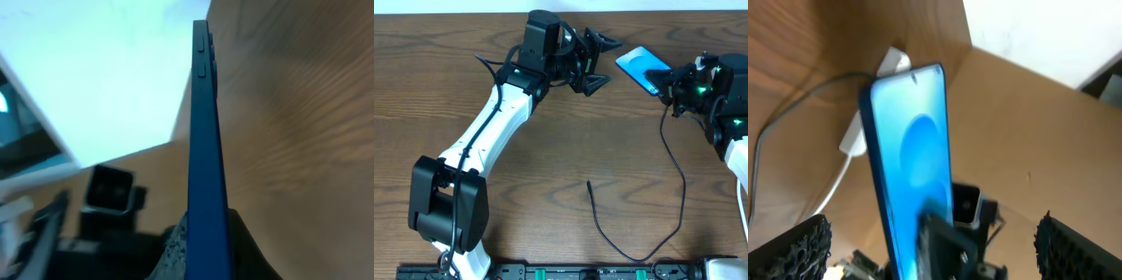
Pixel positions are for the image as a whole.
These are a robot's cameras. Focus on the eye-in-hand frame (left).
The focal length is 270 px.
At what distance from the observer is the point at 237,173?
56.1 cm

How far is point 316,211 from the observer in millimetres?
361

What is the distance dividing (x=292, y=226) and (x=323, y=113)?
213 mm

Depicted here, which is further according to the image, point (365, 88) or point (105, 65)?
point (105, 65)

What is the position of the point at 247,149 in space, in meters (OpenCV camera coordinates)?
(0.114, 0.018, 0.497)

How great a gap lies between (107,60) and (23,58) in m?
0.134

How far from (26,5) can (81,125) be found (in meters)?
0.380

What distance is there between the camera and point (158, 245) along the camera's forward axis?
0.228 m

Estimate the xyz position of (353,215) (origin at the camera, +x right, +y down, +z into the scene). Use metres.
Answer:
(0.196, 0.090, 0.303)

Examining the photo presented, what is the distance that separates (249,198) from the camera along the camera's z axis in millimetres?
542

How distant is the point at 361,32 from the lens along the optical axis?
23.5cm

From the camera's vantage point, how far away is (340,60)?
26.2 cm

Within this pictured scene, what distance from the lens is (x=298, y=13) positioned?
0.972 feet

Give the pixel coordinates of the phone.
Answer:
[204,129]

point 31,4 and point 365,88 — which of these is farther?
point 31,4

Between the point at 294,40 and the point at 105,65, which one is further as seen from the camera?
the point at 105,65

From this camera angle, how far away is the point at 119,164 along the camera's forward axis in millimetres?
1040

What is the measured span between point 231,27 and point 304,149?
0.755 feet
